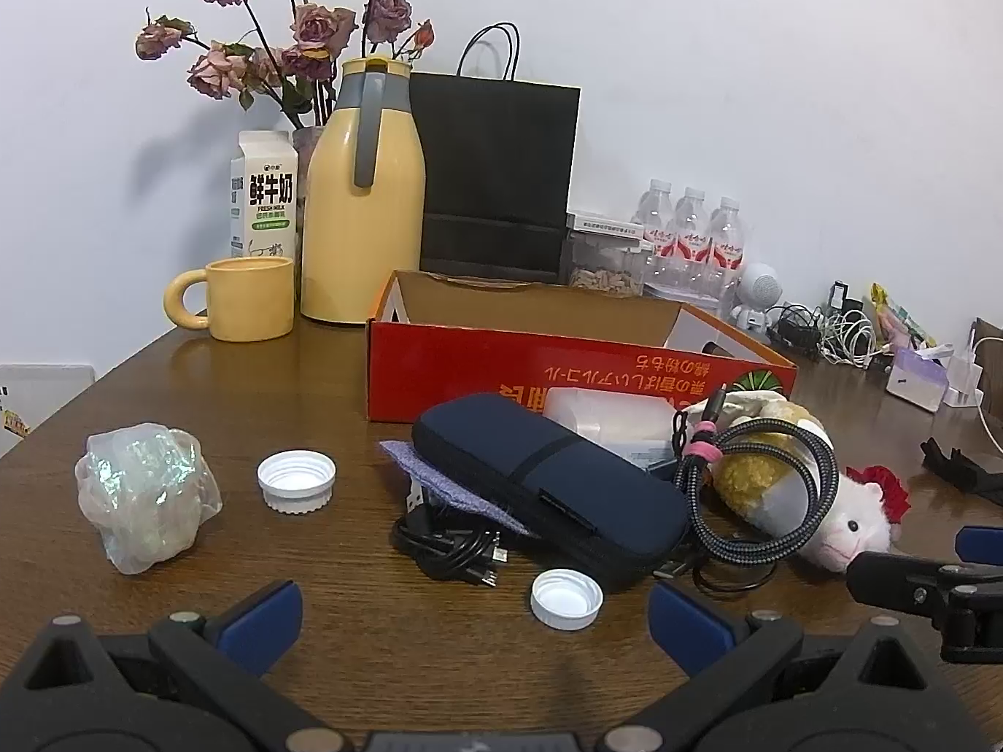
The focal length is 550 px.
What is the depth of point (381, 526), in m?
0.26
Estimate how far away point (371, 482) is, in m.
0.30
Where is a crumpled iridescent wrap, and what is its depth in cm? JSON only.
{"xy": [142, 494], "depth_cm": 18.8}
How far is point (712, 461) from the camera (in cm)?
28.0
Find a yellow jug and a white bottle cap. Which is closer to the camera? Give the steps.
Yellow jug: at (363, 196), depth ~ 52.1 cm
White bottle cap: at (567, 597), depth ~ 21.6 cm
Comparison: 21.6 < 52.1
Answer: white bottle cap
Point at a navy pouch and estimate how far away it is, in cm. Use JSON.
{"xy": [544, 485], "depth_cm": 23.7}
